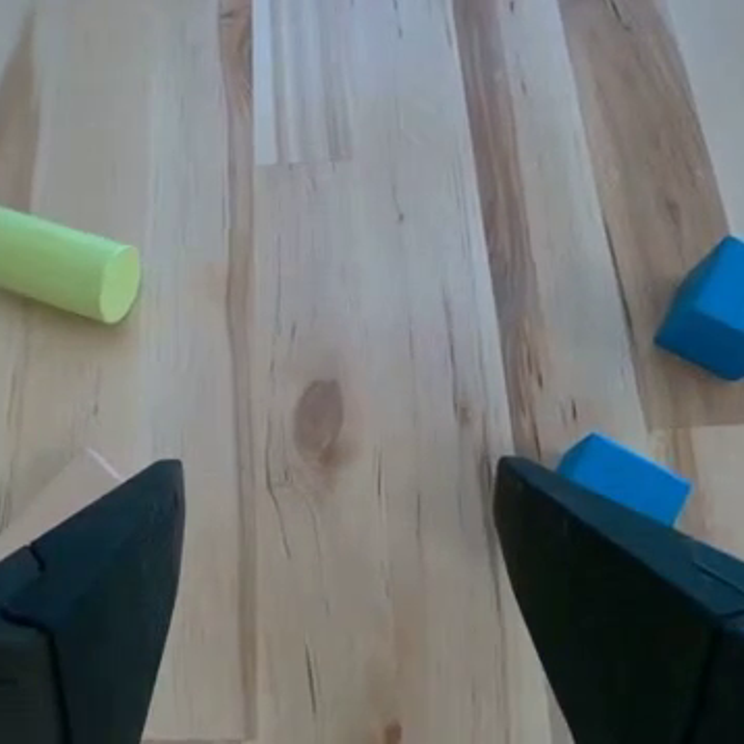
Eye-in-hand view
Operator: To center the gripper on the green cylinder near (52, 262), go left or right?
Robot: Left.
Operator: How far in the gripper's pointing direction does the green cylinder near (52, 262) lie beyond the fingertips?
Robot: 14.3 centimetres.
